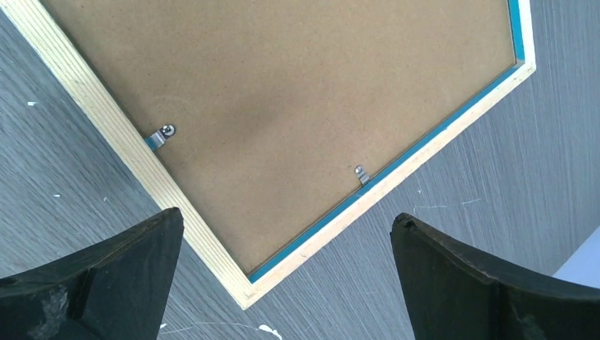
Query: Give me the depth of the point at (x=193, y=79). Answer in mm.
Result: 209
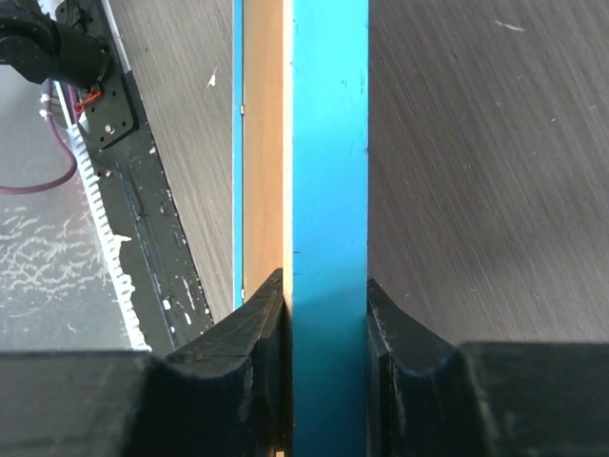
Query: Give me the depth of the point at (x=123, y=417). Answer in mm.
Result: 37
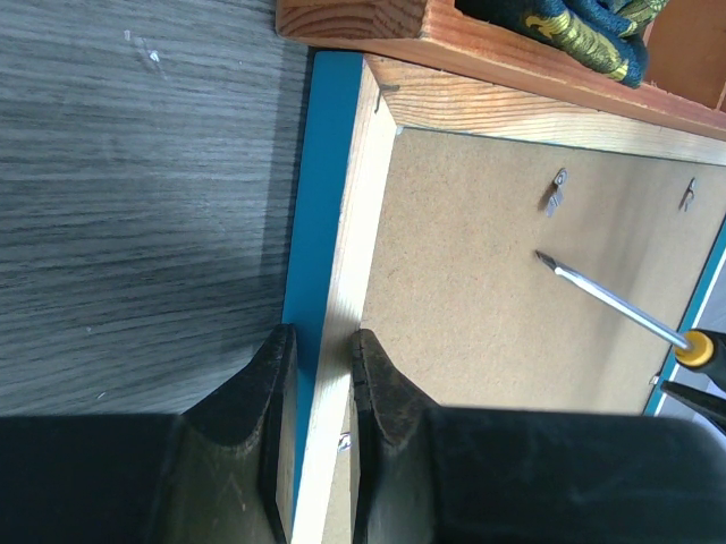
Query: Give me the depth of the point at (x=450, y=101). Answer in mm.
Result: 139
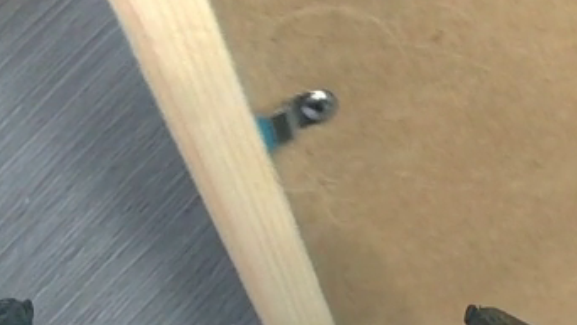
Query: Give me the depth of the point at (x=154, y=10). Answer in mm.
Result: 122
